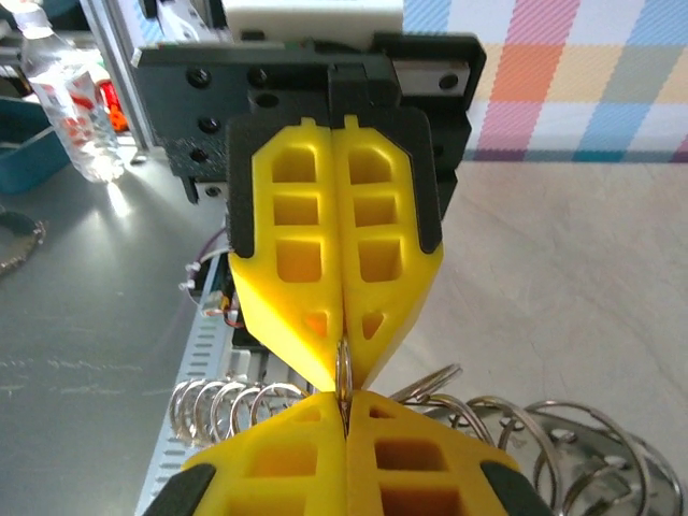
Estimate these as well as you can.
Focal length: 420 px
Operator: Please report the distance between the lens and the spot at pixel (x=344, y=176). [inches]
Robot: Around 4.0in
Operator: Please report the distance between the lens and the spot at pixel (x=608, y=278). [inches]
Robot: Around 20.0in
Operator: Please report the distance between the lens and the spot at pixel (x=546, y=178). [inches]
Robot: Around 25.6in
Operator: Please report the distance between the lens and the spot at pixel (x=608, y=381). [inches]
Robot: Around 16.3in
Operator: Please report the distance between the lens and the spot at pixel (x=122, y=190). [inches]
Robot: Around 24.6in
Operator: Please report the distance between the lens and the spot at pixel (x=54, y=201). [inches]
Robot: Around 23.7in
